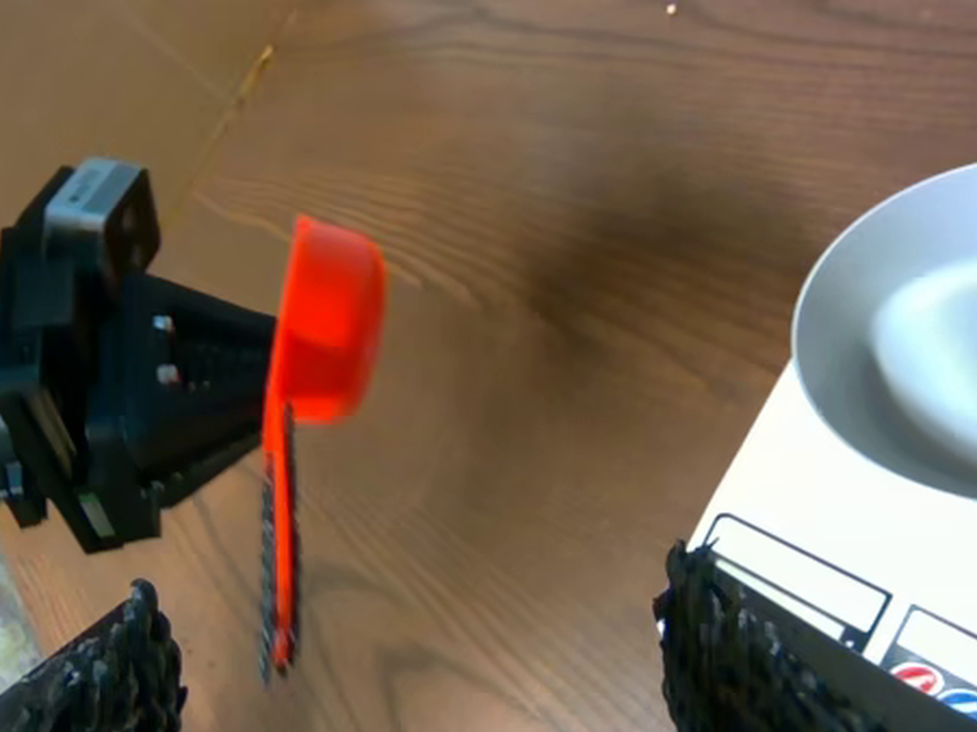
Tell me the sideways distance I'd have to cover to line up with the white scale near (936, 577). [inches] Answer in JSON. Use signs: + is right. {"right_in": 7.6}
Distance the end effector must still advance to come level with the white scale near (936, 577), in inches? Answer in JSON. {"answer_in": 5.0}
